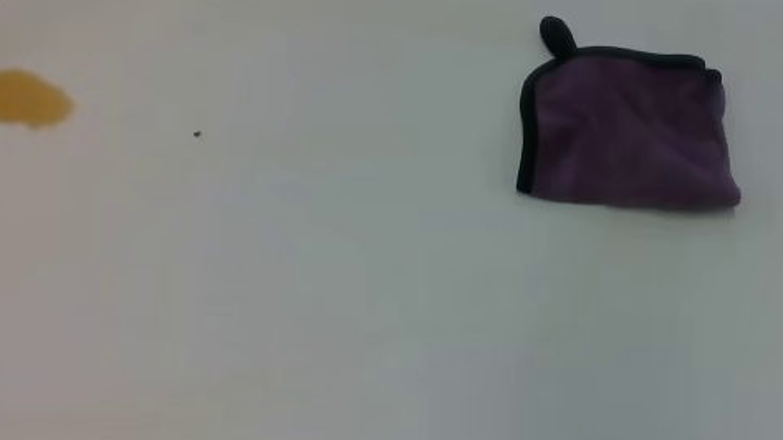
Which half of the picture (left or right) would you mask so that the rag disappears?
A: left
B: right
B

If this picture were projected onto a screen, which side would the stain be on for the audience in front: left or right?
A: right
B: left
B

Were the wrist camera rolled upside down about its lens axis, would the stain show up to the right or left of the rag?
A: right
B: left
A

